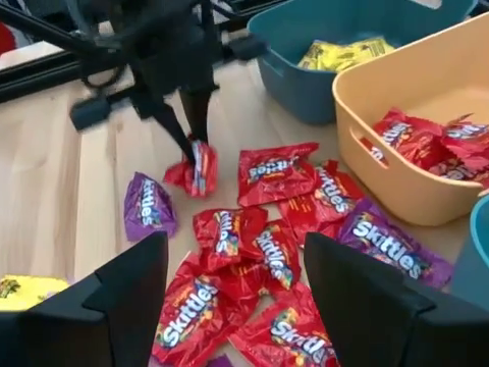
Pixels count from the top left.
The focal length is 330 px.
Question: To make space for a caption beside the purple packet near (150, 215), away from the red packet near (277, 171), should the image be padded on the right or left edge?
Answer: left

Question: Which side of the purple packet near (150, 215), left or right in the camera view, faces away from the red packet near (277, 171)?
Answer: left

